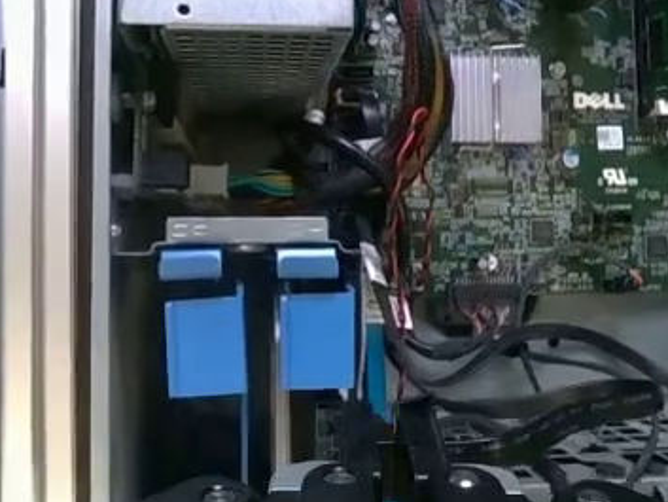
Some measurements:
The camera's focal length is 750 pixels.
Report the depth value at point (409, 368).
Point (409, 368) sits about 14.1 inches away.
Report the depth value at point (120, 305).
Point (120, 305) sits about 8.3 inches away.
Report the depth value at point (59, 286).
Point (59, 286) sits about 13.7 inches away.
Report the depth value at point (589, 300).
Point (589, 300) sits about 14.7 inches away.
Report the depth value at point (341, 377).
Point (341, 377) sits about 8.2 inches away.
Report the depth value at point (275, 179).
Point (275, 179) sits about 11.1 inches away.
